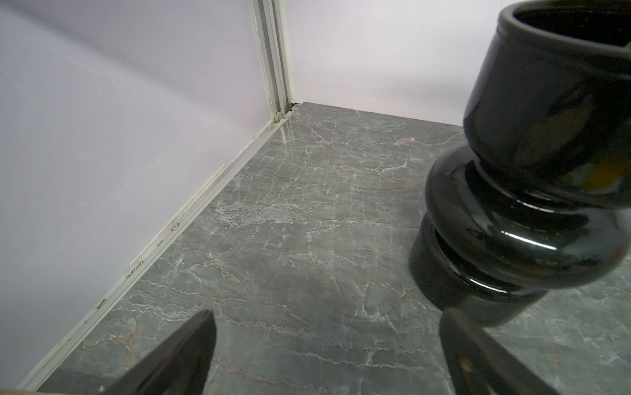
Prompt: Which of the two, the spot at pixel (153, 66) or the black pot at (526, 166), is further from the camera?
Response: The spot at pixel (153, 66)

Prompt: what depth is the spot at pixel (75, 315) at
Measure in cm.
Response: About 24.4 cm

Prompt: Need depth of the spot at pixel (540, 249) from the camera. Measure in cm.
Response: About 11.9 cm

Prompt: Distance of the spot at pixel (364, 72) from the lens, in cm?
Response: About 41.4 cm

Prompt: How far does the camera sit from the spot at pixel (113, 207), in cm?
Response: About 25.8 cm

